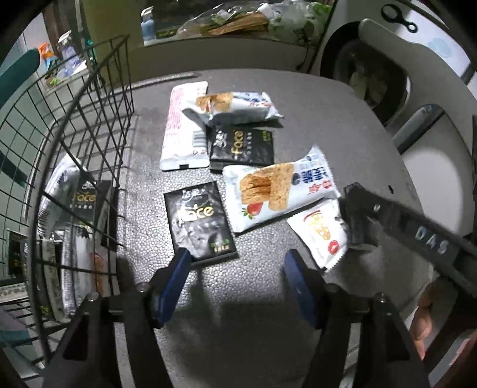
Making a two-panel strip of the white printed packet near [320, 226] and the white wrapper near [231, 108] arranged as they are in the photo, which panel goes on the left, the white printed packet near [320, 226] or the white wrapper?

the white wrapper

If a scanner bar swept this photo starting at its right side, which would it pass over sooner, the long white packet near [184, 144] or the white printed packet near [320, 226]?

the white printed packet

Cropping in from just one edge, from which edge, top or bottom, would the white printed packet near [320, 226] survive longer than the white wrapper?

top

